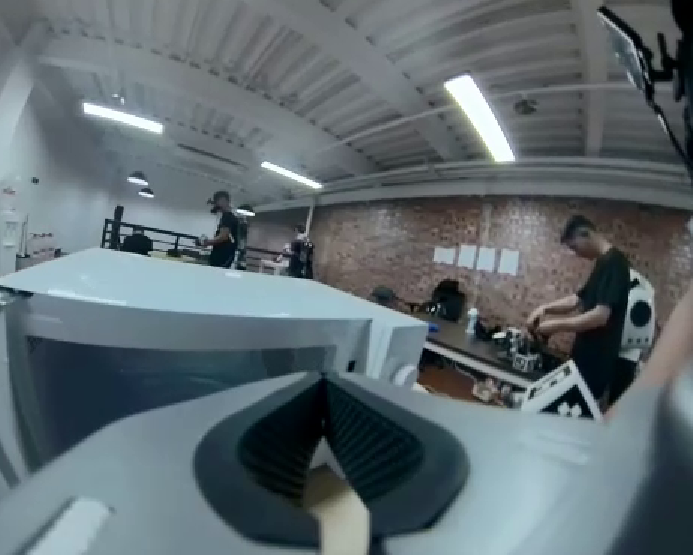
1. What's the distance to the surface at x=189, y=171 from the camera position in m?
3.87 m
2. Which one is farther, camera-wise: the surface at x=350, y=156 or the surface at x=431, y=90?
the surface at x=350, y=156
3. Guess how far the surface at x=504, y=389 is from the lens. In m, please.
1.88 m
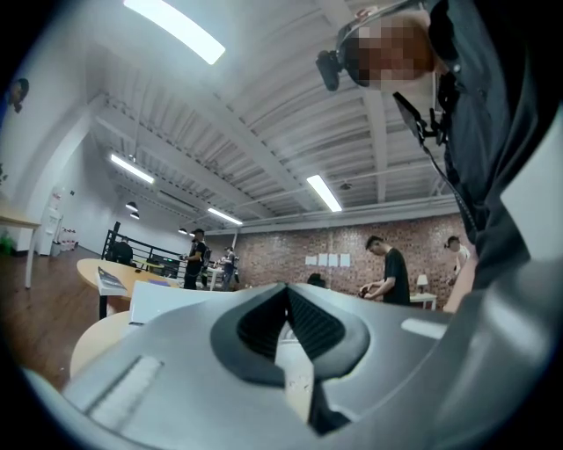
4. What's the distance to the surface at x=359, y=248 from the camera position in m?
2.69 m
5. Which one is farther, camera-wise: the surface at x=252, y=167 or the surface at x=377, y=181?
the surface at x=252, y=167
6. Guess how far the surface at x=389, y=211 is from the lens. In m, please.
2.44 m
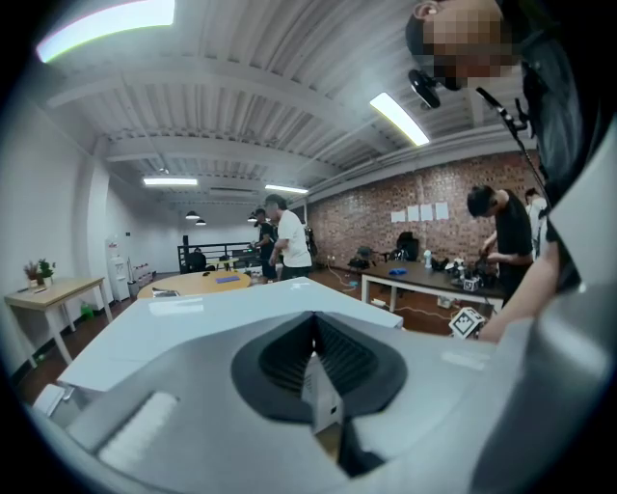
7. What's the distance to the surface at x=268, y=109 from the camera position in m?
1.56 m
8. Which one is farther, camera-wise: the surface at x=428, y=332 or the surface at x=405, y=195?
the surface at x=405, y=195
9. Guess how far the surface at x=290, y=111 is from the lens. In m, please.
1.64 m
